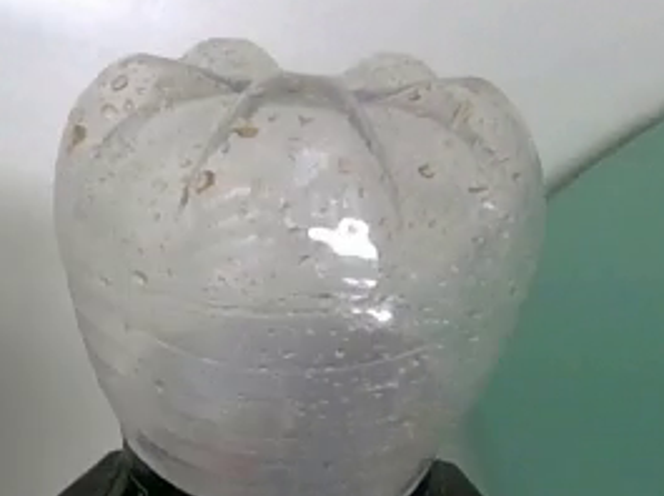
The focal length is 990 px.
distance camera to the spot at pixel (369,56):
0.29 metres
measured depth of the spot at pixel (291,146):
0.12 metres
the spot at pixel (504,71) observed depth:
0.31 metres
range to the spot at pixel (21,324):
0.26 metres
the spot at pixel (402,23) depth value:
0.30 metres
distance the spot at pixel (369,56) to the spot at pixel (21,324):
0.12 metres
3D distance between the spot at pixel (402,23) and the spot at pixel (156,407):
0.20 metres
